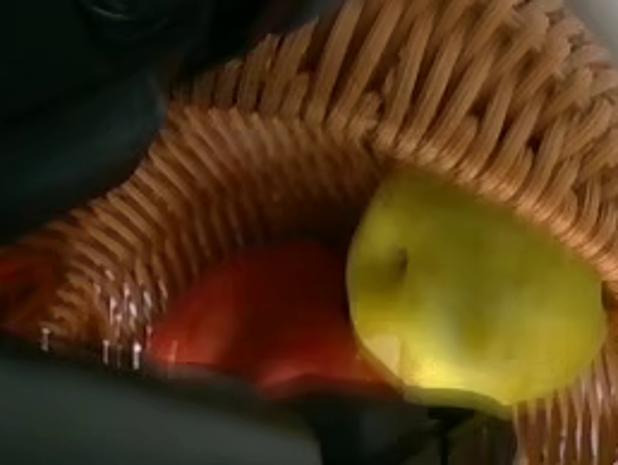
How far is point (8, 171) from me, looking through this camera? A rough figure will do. Estimated at 8cm.
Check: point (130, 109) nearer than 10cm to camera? yes
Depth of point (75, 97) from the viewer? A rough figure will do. That's 8cm.
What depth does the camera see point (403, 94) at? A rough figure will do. 12cm from the camera.
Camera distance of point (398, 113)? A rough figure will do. Somewhere near 12cm.
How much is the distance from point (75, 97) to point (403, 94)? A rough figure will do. It's about 6cm.
